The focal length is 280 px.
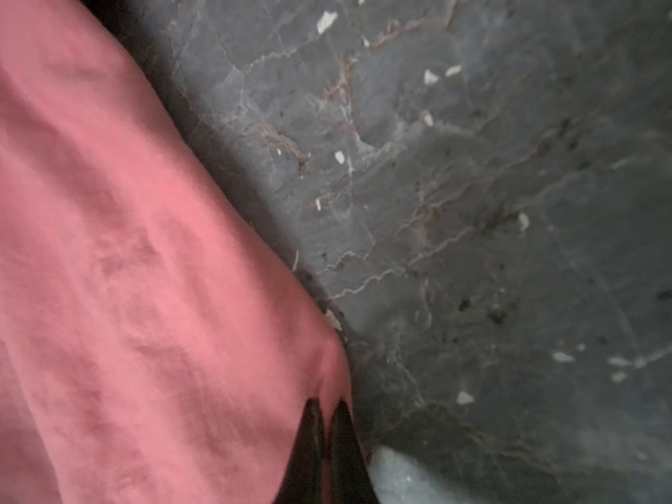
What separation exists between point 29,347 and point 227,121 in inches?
5.35

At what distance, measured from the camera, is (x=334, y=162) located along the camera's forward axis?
0.299 ft

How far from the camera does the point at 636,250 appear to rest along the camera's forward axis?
0.212 feet

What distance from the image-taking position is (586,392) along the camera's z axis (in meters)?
0.071

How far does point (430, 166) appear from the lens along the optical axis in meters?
0.080

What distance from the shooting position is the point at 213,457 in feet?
0.355

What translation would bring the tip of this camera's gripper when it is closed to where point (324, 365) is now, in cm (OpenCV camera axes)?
(-0.1, -1.4, 0.2)

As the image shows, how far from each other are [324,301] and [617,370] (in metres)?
0.077

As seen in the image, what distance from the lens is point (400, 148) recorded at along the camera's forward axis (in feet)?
0.271

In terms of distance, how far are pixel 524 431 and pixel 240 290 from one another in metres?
0.094

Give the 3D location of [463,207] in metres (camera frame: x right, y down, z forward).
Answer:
(0.035, -0.011, 0.078)

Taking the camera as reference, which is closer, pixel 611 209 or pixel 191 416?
pixel 611 209

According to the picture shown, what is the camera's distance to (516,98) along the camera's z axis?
70 mm

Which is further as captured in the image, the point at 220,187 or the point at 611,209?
the point at 220,187

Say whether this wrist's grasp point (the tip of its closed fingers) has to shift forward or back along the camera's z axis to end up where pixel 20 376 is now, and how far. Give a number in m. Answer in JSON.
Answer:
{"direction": "forward", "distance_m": 0.035}

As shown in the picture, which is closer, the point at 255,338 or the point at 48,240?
the point at 255,338

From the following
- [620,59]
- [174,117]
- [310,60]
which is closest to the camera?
[620,59]

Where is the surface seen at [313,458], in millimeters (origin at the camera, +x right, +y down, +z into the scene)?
(-5, 46, 68)

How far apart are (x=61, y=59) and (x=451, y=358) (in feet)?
0.569

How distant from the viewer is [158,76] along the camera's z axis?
0.382 feet

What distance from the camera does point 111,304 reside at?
111 mm

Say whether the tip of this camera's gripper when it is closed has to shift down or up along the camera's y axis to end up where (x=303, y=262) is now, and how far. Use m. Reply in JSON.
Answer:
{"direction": "up", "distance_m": 0.047}

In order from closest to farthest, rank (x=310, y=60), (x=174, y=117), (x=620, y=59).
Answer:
(x=620, y=59) < (x=310, y=60) < (x=174, y=117)

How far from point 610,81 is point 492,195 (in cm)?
3.1

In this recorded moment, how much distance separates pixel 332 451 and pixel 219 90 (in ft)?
0.389

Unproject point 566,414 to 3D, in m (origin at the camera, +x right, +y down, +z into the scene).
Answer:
(0.058, 0.039, 0.073)

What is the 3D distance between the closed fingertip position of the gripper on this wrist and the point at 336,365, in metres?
0.015
